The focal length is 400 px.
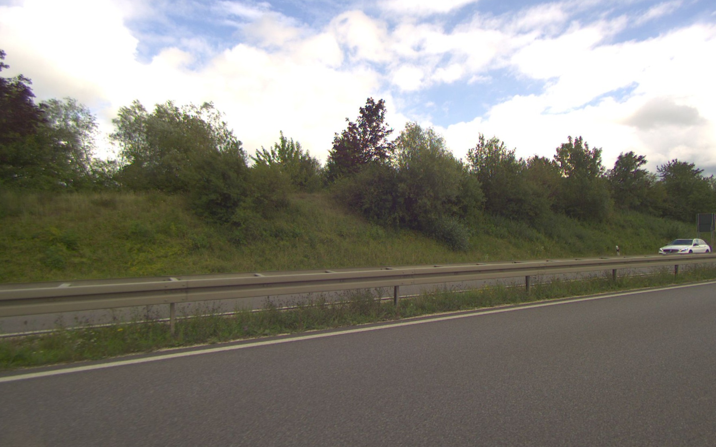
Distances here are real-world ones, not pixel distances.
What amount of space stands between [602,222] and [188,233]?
40767mm

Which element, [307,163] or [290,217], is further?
[307,163]

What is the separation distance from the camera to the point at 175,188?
26.5m

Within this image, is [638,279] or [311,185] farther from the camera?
[311,185]

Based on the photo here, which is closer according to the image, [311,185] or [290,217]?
[290,217]

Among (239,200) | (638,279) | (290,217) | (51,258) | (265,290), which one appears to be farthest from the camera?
(290,217)

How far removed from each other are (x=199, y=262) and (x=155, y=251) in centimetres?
199

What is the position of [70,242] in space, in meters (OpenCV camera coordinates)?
(-12.12, 0.78, 16.77)

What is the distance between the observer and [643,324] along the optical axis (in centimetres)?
626

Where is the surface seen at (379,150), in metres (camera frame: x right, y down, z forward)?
(1.51, -5.05, 28.33)

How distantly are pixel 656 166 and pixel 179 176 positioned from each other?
6526cm

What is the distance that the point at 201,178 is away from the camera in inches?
863

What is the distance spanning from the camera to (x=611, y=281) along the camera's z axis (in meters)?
11.2

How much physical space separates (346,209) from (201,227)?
406 inches

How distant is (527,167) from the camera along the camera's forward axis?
33.7 meters

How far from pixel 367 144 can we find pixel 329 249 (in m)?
9.94

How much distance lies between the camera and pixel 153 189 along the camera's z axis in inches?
881

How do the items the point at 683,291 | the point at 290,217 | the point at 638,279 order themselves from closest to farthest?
the point at 683,291 → the point at 638,279 → the point at 290,217

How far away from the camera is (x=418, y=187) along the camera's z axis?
2787cm

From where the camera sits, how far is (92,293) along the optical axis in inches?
198

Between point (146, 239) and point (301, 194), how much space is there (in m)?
11.2

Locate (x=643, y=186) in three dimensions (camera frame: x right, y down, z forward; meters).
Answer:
(34.59, -4.30, 47.82)

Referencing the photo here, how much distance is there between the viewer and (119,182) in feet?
91.3
